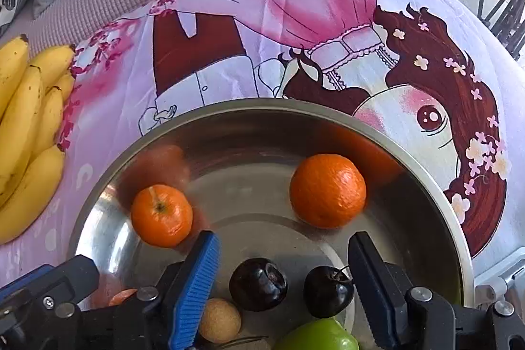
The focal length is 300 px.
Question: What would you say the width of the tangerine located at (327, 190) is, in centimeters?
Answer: 4.4 cm.

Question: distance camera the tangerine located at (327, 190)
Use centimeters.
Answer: 15.6 cm.

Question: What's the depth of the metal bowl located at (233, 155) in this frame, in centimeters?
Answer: 20.1 cm.

